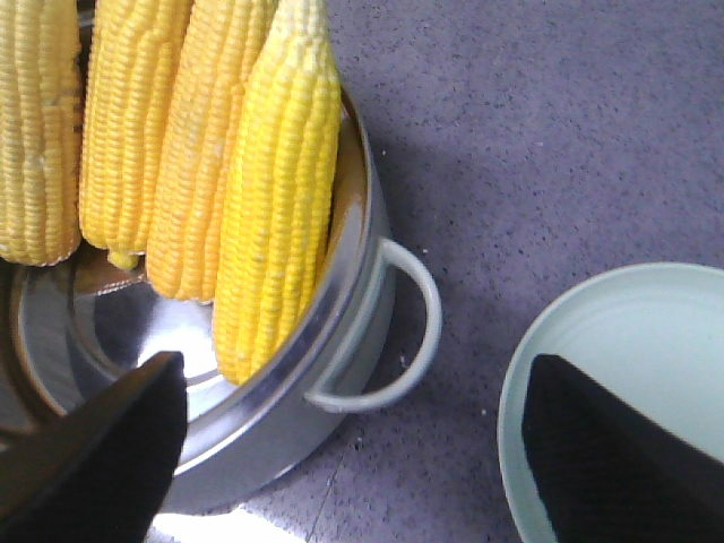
The approach-axis offset between the TCP and the pot at column 82, row 321 is 186 mm.
To center on the corn at column 275, row 220, the arm must translate left.
To be level with the corn at column 275, row 220, the gripper must still advance 117 mm.
The lateral offset of the pot at column 82, row 321 from the gripper fingertips is 161 mm left.
